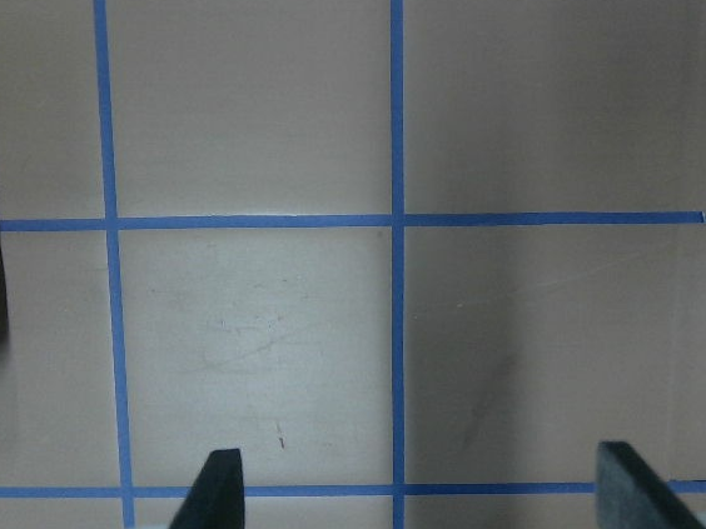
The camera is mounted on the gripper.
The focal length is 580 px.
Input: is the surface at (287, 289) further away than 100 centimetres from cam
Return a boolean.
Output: False
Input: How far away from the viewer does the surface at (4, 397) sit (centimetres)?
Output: 51.3
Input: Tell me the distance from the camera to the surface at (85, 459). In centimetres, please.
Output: 51.9
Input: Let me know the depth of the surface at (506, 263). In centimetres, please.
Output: 48.2
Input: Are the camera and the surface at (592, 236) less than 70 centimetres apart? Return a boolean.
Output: True
